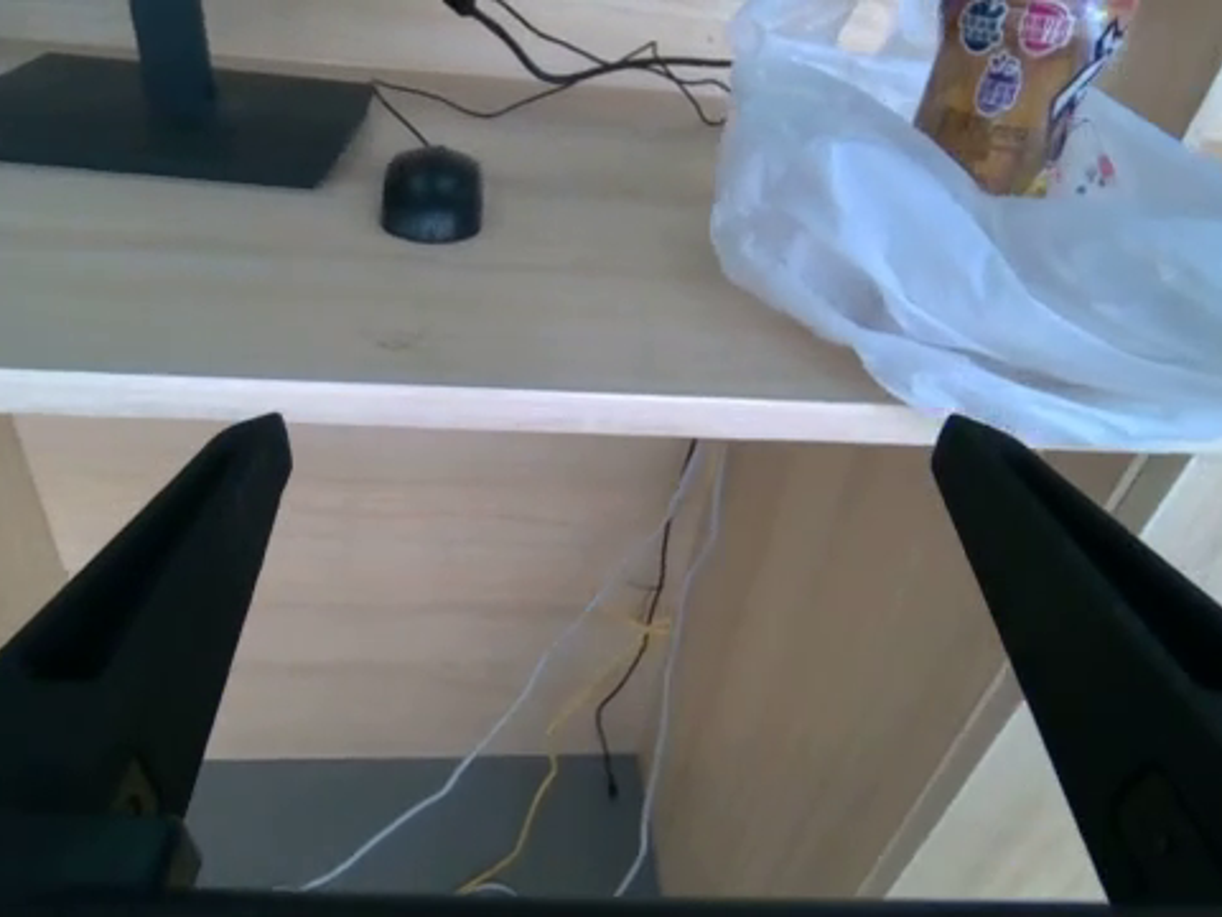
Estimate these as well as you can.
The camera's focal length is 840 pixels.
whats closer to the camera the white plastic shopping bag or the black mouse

the white plastic shopping bag

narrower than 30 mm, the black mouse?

no

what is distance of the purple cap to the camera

roughly 307 mm

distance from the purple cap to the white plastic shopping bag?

roughly 89 mm

